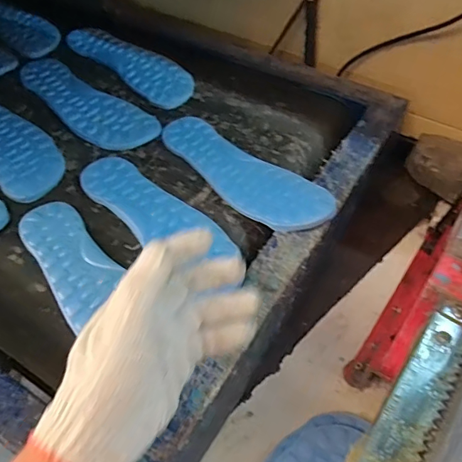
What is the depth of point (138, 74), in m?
0.716
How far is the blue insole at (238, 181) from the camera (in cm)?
55.5
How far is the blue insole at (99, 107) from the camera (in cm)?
66.1
